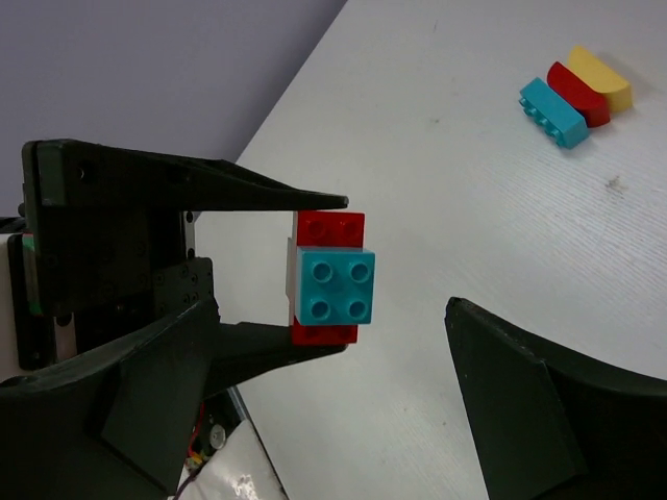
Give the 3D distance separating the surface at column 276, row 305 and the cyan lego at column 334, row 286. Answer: 368 mm
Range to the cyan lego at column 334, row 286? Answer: 175 mm
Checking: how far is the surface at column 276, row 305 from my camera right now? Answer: 531 mm
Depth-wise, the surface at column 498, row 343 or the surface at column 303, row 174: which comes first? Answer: The surface at column 498, row 343
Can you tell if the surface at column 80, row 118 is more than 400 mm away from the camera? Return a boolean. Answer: True
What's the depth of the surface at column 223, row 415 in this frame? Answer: 527 mm
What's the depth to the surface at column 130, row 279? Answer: 172 mm
